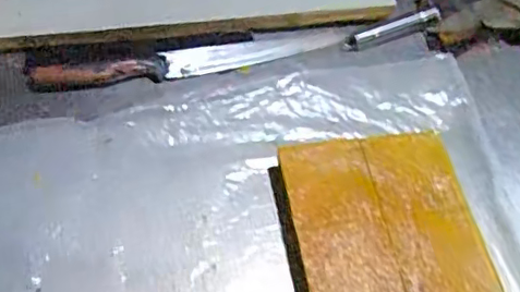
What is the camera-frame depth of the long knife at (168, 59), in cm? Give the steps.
Opposite edges: (29, 83), (346, 39)
True size across the view ≈ 32.5 cm
Apparent size = √((346 − 29)² + (83 − 39)²) = 320 px
Focal length ≈ 620 px
Distance = focal length × true size / apparent size = 620 × 32.5 / 320 = 63.0 cm
